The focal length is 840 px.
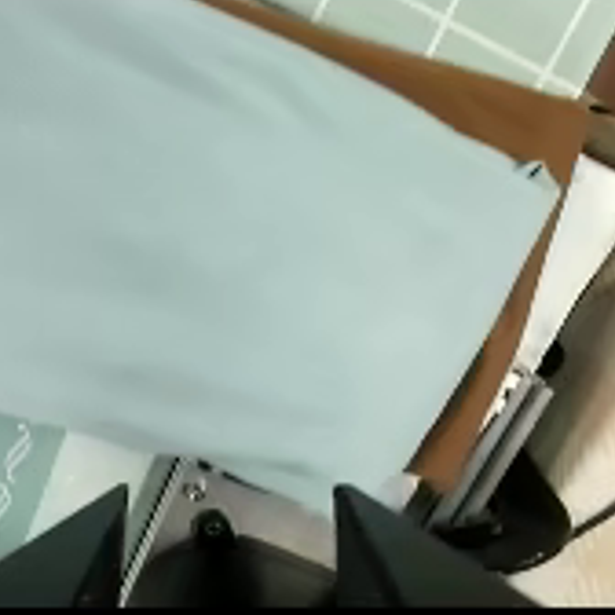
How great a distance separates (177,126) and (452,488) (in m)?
0.24

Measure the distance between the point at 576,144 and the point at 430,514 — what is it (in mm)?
208

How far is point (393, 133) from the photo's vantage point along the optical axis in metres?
0.39

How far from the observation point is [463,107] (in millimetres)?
407

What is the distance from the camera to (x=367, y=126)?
38.4cm

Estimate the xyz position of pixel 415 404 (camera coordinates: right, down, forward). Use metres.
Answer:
(0.054, 0.049, 0.427)

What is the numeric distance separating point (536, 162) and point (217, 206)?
0.15 meters

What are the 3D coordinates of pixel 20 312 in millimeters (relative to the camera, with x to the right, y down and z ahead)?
(-132, 2, 376)

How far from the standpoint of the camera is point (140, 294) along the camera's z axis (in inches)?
15.18

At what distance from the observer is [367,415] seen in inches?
16.62

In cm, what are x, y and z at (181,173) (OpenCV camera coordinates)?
(-5.7, -6.0, 37.5)

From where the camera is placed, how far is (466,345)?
0.42m

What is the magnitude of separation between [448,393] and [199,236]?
150 mm

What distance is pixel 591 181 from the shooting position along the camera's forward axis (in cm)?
44.0

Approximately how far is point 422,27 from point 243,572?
289 mm

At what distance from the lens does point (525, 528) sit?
48.7 centimetres

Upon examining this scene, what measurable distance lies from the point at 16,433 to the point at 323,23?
0.831 ft

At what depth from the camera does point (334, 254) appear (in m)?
0.40
